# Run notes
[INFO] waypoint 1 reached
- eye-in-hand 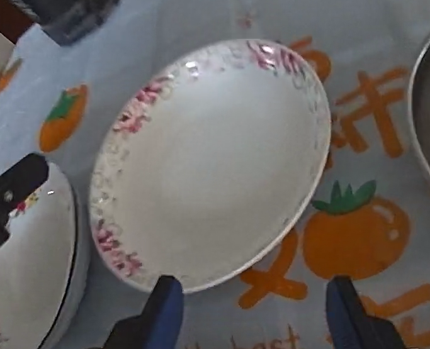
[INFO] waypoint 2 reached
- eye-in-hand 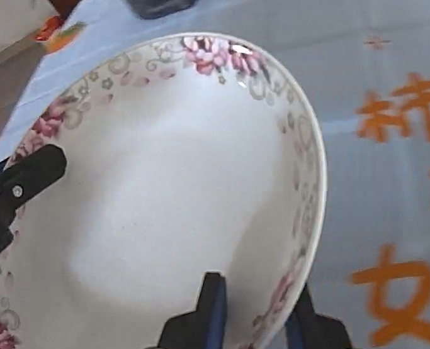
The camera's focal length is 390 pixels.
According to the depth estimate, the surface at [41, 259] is 18.2 centimetres from the camera.
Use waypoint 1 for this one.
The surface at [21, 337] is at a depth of 26.8 centimetres.
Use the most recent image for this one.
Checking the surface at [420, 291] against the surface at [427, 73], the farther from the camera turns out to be the surface at [427, 73].
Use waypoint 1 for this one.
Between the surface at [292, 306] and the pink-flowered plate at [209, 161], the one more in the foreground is the surface at [292, 306].
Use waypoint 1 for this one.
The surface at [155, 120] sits 29.3 centimetres from the camera.
